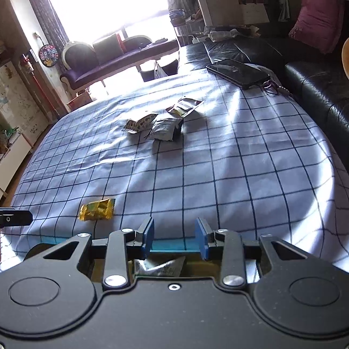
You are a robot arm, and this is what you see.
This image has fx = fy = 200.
Prompt: Depth comparison between pixel (101, 230) and the black leather sofa at (334, 107): which is farther?
Response: the black leather sofa at (334, 107)

Prompt: Depth comparison between pixel (126, 20) and pixel (165, 160): which is farther?
Response: pixel (126, 20)

Prompt: Depth comparison between pixel (195, 72) and pixel (127, 14): which is farther?
Response: pixel (127, 14)

Prompt: Checking: how far is pixel (192, 213) from my camera right now?
Response: 9.2 in

Prompt: I'd like the distance from the camera to pixel (242, 196).
Response: 8.9 in

